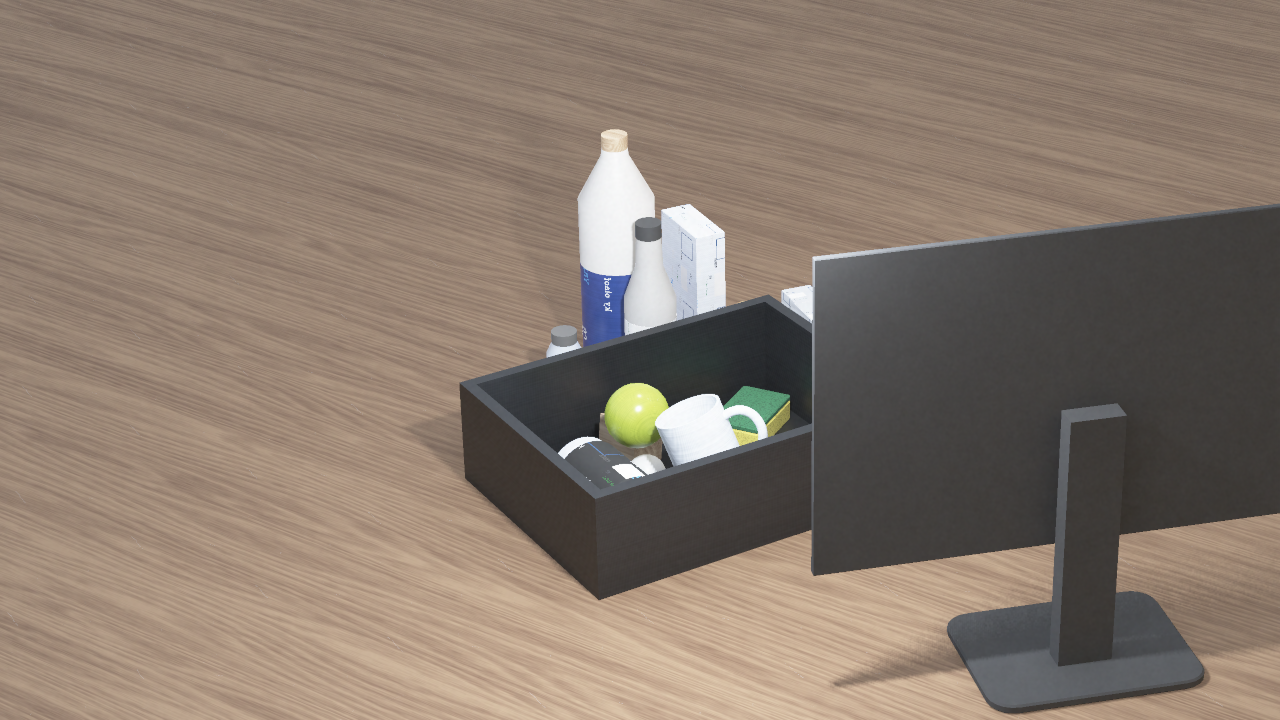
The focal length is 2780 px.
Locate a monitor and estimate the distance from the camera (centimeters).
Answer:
(1049, 426), 260.5 centimeters

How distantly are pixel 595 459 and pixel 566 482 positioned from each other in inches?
3.94

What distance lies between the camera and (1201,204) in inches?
145.01

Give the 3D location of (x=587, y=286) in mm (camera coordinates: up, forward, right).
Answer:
(85, 3198, -60)

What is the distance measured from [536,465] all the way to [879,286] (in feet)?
1.780

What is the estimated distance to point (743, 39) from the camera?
14.015 ft

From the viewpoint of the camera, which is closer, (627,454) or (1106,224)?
(1106,224)

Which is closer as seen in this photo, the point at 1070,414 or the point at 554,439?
the point at 1070,414

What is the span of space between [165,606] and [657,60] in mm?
1604

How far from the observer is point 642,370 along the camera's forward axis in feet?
10.267

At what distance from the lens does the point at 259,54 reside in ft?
13.995

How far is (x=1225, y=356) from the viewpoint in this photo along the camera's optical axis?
8.567 feet

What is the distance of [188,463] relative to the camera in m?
3.124

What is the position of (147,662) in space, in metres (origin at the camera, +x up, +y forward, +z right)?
(-0.301, 2.764, -0.490)

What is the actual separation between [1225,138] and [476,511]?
4.601ft

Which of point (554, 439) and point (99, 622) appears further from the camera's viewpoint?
point (554, 439)

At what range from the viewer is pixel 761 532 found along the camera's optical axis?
9.598ft

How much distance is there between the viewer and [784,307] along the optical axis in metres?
3.168
